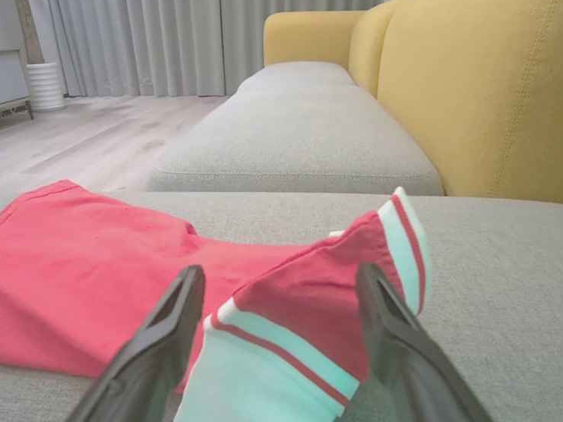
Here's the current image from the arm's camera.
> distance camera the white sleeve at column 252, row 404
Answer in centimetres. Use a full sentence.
Relative to the camera, the white sleeve at column 252, row 404 sits at a depth of 14.7 centimetres.
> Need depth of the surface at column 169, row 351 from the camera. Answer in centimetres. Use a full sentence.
The surface at column 169, row 351 has a depth from the camera of 8.0 centimetres.
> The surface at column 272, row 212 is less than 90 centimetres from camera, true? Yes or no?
Yes.
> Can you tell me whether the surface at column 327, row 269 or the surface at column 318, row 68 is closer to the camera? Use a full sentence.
In the depth comparison of the surface at column 327, row 269 and the surface at column 318, row 68, the closer one is the surface at column 327, row 269.
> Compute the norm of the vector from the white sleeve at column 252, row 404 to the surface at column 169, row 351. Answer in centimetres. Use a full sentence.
The vector from the white sleeve at column 252, row 404 to the surface at column 169, row 351 has a length of 8.4 centimetres.
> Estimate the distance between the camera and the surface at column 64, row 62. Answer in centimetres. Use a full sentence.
The distance between the lens and the surface at column 64, row 62 is 386.3 centimetres.
